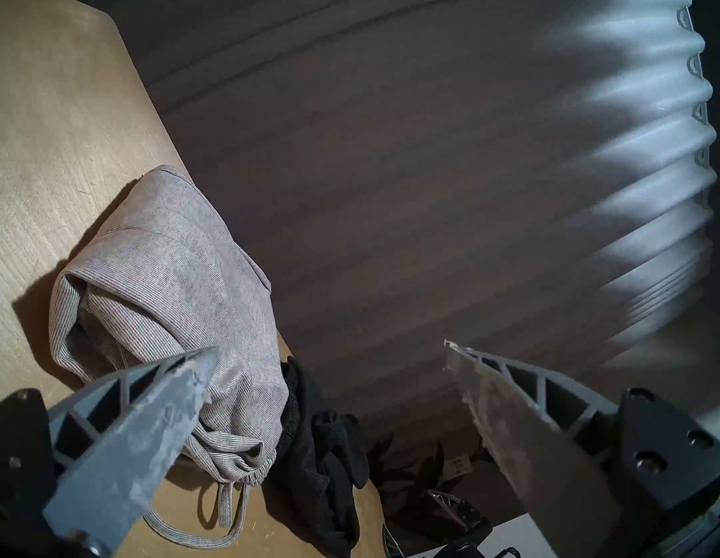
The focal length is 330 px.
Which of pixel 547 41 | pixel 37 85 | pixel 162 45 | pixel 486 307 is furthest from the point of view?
pixel 486 307

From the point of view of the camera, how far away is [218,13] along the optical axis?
2.330 ft

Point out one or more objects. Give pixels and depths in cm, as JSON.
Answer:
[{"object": "fabric", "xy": [179, 267], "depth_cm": 19.8}]

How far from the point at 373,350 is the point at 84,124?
3.923ft

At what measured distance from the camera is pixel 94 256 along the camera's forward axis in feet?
0.50

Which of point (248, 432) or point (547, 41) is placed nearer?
point (248, 432)

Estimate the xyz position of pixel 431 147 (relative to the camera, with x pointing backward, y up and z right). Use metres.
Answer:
(-1.001, 0.414, 0.229)

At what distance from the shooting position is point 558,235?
1251mm

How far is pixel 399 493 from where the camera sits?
4.434 feet

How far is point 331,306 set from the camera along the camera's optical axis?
46.76 inches

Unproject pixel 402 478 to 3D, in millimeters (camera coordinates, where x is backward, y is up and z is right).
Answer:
(-1342, -842, 185)

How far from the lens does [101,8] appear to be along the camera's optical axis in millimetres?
620

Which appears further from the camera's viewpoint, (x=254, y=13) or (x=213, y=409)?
(x=254, y=13)

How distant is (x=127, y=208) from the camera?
219 millimetres

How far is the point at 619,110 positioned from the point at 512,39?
0.56 metres

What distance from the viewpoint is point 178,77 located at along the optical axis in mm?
765

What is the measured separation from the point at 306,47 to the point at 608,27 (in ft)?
3.56

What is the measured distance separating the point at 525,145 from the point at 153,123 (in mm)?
1114
